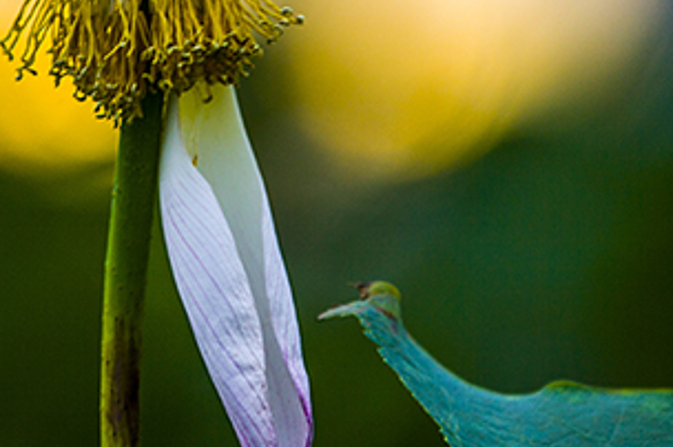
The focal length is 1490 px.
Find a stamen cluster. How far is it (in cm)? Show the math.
Pixel: (142, 18)
Edge pixels: (18, 16), (299, 21)
Span in the image = sqrt((299 - 18)^2 + (21 - 16)^2) = 281 px
Physical span ≈ 5.7 cm
Distance = focal length * physical span / span in the image = 1490 * 5.7 / 281 = 30.2 cm
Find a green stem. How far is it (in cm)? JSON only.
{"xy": [127, 368], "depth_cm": 27.6}
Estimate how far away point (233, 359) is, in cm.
26.4
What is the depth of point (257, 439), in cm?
26.2
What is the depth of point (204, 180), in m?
0.28
